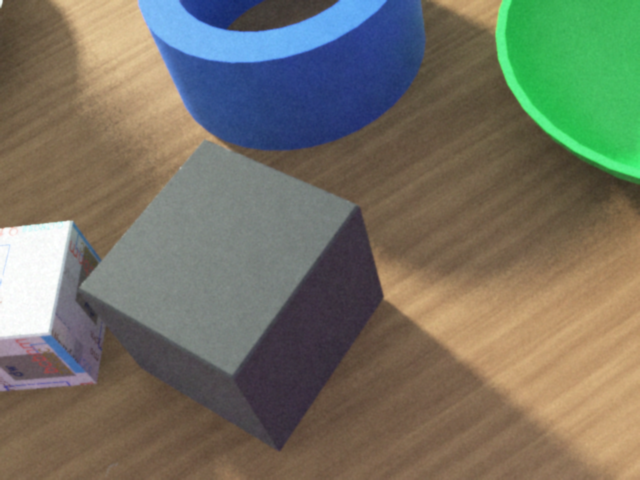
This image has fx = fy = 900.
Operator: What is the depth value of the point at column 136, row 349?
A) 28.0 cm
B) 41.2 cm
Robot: A
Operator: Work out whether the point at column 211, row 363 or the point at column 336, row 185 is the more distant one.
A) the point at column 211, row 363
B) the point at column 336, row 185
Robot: B
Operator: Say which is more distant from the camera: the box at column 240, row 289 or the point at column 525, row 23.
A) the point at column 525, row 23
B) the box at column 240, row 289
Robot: A
